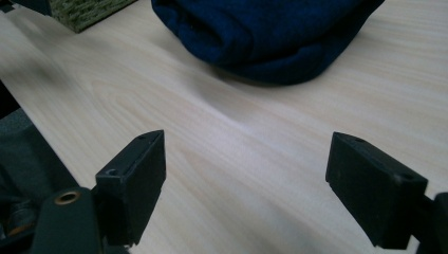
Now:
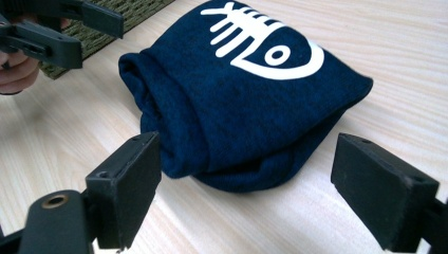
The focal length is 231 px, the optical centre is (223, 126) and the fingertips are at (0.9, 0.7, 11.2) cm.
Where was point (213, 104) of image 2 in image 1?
[251, 5]
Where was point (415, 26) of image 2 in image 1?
out of view
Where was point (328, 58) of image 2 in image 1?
out of view
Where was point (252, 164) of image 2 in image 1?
[290, 50]
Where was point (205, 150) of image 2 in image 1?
[249, 34]
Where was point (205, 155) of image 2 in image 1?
[249, 37]
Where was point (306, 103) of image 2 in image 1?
out of view
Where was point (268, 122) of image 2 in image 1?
[303, 15]
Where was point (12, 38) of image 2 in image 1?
out of view
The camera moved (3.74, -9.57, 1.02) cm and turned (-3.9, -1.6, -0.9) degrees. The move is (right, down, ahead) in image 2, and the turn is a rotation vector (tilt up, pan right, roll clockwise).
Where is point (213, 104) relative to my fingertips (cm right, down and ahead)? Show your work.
Match in image 1: (251, 5)
Lens distortion: small
Without the rotation = (251, 5) rotated by (3.9, 1.6, 0.9) degrees = (261, -16)
Disparity in y = -16 - 104 = -120 px
Pixels from centre = -16 - 126 = -142 px
Depth = (focal length * move down - pixels from centre * move ahead) / disparity = (231 * (-9.57) - (-142) * 1.02) / (-120) = (-2210.67 - (-144.84)) / (-120) = -2065.83 / (-120) = 17.2 cm
Right of the camera = (x - centre x) * depth / focal length = (213 - 223) * 17.2 / 231 = -0.7 cm
Down from the camera = (y - centre y) * depth / focal length = (104 - 126) * 17.2 / 231 = -1.6 cm
Offset = (right, down, depth) - fingertips = (-0.7, -1.6, 17.2) - (0.9, 0.7, 11.2) = (-1.6, -2.3, 6.0) cm
Between the fingers? no
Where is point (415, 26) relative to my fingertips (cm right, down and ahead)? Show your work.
Match in image 1: out of view, so can't triangulate
Depth by eye: about 24.5 cm
Right of the camera: about 20.6 cm
Down from the camera: about -10.7 cm
Offset = (right, down, depth) - fingertips = (20.6, -10.7, 24.5) - (0.9, 0.7, 11.2) = (19.7, -11.4, 13.3) cm
Between the fingers? no
